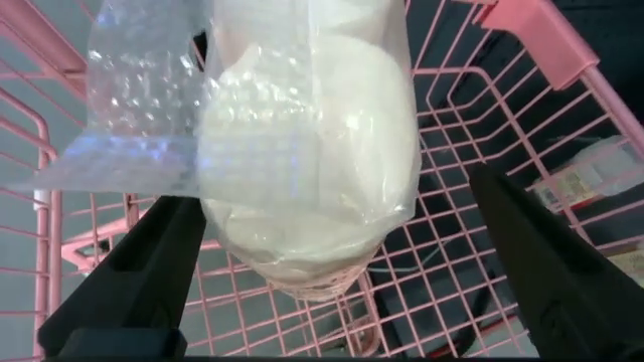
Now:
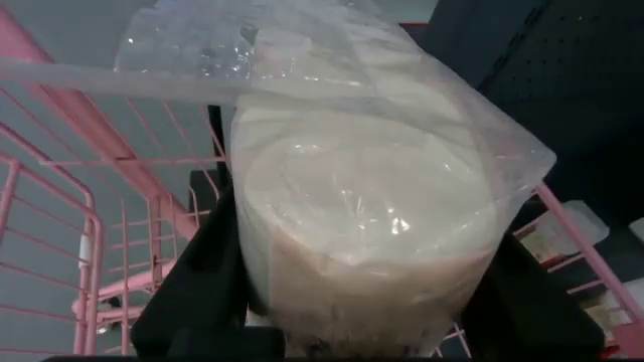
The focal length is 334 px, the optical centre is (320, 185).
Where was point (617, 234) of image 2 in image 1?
out of view
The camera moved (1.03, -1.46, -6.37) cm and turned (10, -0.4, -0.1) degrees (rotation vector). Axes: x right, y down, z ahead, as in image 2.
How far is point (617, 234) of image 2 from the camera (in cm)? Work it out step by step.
Same point in image 1: out of view, so can't triangulate
Estimated depth ≈ 57.2 cm
